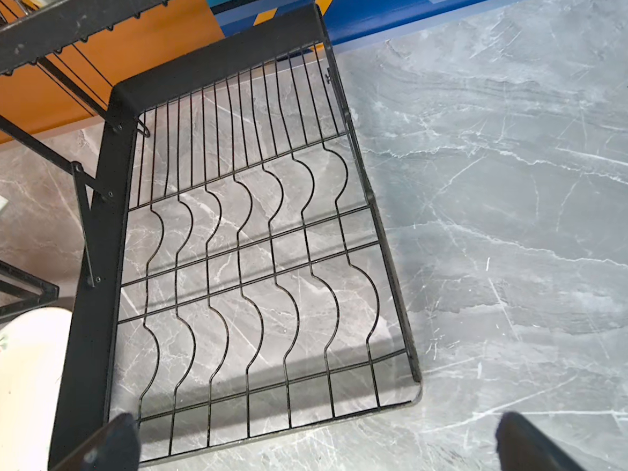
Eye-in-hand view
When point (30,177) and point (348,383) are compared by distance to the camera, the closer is point (348,383).
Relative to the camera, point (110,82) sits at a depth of 55 cm.
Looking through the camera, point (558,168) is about 33 cm away.
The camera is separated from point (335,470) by 29 cm.
